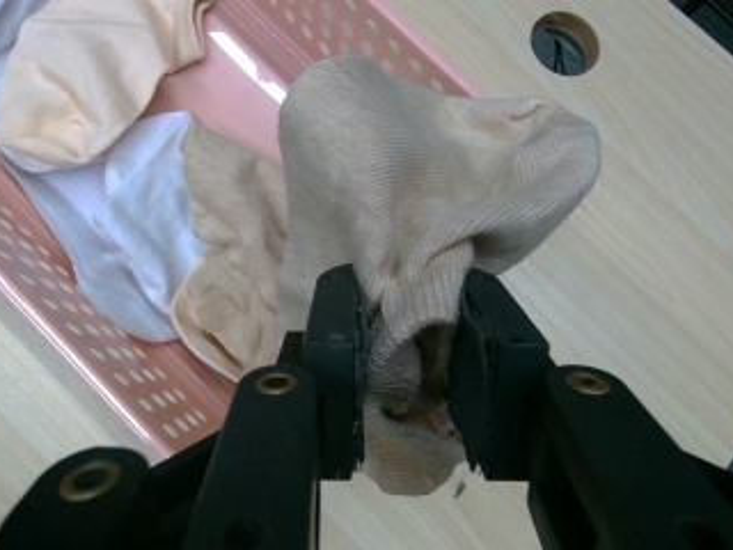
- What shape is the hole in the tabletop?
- Round
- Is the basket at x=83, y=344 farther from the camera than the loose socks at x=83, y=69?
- no
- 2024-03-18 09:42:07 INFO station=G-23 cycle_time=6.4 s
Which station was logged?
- G-23
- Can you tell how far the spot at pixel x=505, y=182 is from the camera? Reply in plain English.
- It's 11.5 cm away.
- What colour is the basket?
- The basket is pink.
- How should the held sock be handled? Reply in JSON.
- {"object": "sock", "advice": "Keep a gentle but firm pinch on the fabric and move it slowly so it doesn't snag."}
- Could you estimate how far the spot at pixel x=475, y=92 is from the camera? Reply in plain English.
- 23.4 cm from the camera.
